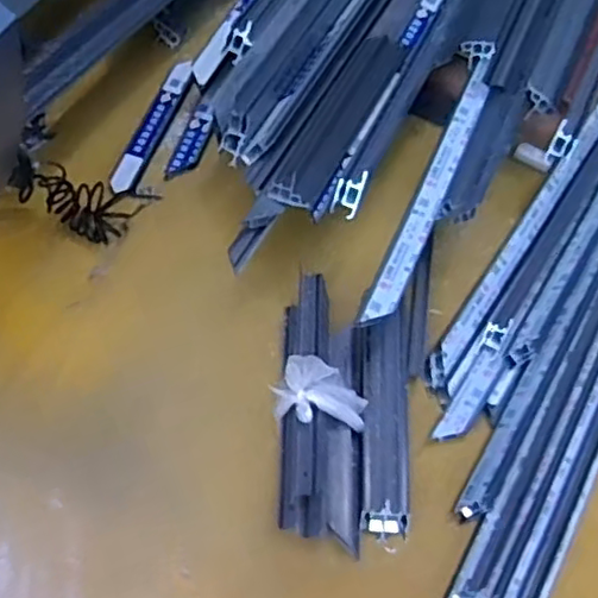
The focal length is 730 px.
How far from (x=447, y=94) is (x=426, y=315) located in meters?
0.679

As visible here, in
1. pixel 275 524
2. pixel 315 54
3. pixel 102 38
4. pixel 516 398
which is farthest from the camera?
pixel 102 38

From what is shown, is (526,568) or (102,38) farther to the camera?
(102,38)

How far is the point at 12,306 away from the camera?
1671 millimetres

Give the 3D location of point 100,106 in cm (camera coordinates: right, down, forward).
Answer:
(-54.7, -52.3, 206.3)

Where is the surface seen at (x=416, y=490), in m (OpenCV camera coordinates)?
(0.251, 0.409, 1.535)

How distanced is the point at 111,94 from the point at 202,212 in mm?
489

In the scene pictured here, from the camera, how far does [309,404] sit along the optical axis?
4.959ft

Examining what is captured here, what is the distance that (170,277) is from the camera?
181.0 cm

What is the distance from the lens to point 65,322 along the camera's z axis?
1.718 m

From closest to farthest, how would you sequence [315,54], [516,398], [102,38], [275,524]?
[275,524]
[516,398]
[315,54]
[102,38]

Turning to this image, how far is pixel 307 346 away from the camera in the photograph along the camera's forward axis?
1607 mm

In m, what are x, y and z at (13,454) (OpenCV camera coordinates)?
(-0.617, 0.336, 1.531)

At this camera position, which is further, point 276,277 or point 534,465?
point 276,277

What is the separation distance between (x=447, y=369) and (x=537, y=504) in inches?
14.03

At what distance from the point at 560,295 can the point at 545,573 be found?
660mm

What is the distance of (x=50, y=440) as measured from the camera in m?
1.595

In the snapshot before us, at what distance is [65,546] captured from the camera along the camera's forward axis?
1426mm

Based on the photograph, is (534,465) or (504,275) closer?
(534,465)

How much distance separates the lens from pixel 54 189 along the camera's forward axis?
173.8 centimetres

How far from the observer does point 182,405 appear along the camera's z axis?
1.744m

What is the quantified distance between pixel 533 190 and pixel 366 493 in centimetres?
92.3

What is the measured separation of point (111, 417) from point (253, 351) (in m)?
0.380
